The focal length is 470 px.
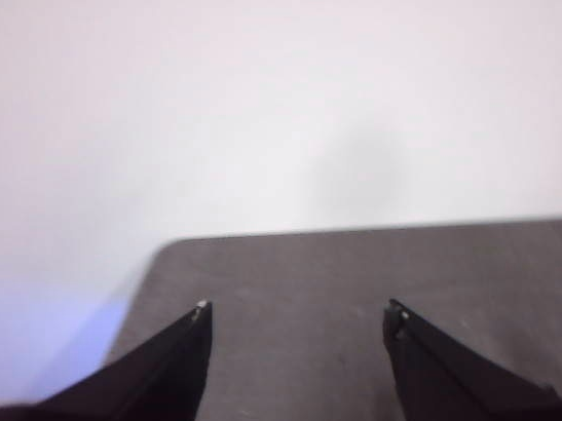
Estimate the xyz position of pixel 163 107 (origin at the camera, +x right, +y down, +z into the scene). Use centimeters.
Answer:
(-18.7, -16.6, 76.4)

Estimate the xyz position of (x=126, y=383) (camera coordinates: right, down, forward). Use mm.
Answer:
(-28, 32, 87)

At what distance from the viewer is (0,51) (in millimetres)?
732

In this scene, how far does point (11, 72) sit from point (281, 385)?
2.048 feet

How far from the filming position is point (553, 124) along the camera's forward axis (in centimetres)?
72.7

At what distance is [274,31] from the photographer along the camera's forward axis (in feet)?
2.247

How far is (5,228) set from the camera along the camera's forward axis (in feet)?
3.029

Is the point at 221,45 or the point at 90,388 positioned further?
the point at 221,45

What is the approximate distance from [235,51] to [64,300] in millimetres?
669

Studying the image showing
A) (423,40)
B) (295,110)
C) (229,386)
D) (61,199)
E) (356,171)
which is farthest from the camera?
(61,199)

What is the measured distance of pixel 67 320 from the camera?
1063 mm

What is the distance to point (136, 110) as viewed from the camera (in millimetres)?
771

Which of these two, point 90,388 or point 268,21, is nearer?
point 90,388

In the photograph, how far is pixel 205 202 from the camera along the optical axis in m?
0.864

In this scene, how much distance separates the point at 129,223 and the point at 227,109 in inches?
12.13

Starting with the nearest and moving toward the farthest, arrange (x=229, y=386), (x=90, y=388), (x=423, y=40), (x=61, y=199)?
(x=90, y=388)
(x=229, y=386)
(x=423, y=40)
(x=61, y=199)

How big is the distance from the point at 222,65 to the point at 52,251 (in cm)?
52.6

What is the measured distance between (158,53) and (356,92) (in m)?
0.304

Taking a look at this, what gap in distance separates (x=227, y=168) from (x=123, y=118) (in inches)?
7.28

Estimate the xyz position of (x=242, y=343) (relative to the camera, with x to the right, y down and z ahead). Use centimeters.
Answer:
(-5.5, 19.4, 67.7)

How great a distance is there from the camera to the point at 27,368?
1172 millimetres

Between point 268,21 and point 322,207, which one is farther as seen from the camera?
point 322,207

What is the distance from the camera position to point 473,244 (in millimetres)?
785
